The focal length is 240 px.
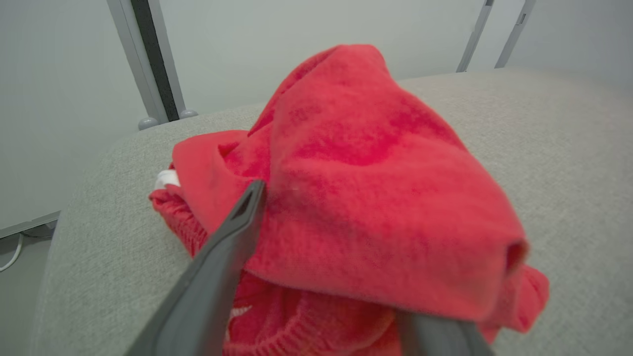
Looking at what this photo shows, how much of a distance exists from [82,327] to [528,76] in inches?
30.93

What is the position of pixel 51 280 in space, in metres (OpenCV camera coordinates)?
(-0.179, 0.071, 0.154)

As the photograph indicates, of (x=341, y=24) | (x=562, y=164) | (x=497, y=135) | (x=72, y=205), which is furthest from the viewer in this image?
(x=341, y=24)

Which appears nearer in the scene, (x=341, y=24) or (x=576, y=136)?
(x=576, y=136)

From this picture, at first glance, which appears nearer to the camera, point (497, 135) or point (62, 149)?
point (497, 135)

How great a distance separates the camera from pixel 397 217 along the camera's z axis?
72 mm

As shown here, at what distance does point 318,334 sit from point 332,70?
10.4 centimetres

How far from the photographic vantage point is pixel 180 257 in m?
0.145

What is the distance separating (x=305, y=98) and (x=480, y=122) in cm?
28.0

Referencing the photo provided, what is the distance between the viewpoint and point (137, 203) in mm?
182

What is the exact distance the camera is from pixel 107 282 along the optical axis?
0.139m

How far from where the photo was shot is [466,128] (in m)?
0.272

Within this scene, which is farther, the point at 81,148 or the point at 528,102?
the point at 81,148

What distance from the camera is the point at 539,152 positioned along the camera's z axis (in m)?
0.245

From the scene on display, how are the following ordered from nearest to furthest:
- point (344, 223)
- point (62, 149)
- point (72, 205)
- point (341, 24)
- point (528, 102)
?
1. point (344, 223)
2. point (72, 205)
3. point (528, 102)
4. point (62, 149)
5. point (341, 24)

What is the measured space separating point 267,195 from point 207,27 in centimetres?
50.2

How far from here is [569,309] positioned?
0.124m

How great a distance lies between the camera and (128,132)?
1.594 ft

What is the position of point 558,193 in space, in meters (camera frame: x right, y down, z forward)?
(0.208, 0.014, 0.196)

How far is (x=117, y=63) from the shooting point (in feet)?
1.355

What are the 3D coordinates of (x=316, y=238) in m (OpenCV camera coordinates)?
(0.001, 0.020, 0.079)

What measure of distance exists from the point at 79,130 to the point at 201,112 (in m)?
0.222

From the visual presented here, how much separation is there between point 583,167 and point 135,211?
0.413m
